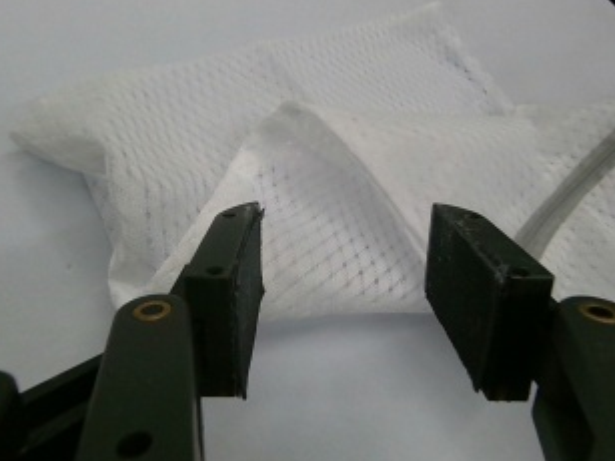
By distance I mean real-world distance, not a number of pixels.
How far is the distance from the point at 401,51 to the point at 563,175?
0.124 meters

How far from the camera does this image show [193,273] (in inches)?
3.03

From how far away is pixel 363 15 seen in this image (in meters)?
0.288

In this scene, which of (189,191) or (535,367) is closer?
(535,367)

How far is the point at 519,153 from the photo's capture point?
0.774 ft

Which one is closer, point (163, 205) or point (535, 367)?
point (535, 367)

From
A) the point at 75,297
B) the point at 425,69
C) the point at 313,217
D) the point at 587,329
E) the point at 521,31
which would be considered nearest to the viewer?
the point at 587,329

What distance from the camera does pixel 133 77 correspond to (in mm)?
189

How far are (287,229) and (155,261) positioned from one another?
0.049m

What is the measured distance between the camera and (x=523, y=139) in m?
0.242

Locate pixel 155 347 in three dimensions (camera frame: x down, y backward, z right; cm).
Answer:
(1.7, -6.2, -2.2)

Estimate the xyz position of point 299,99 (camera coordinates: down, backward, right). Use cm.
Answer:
(-6.7, -22.3, -0.4)

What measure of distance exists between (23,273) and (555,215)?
239mm

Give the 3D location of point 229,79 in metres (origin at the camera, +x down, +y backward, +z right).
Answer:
(-0.074, -0.212, -0.038)

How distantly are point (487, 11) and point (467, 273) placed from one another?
35.2 centimetres

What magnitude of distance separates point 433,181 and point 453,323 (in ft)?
0.388

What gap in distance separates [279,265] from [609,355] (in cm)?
11.0

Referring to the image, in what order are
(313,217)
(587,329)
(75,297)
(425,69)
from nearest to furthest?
(587,329) → (75,297) → (313,217) → (425,69)

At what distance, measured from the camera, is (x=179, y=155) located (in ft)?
0.583

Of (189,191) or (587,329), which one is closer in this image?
(587,329)

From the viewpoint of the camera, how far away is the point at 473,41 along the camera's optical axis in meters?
0.328

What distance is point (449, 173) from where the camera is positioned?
208 mm

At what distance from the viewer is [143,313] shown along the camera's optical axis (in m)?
0.071
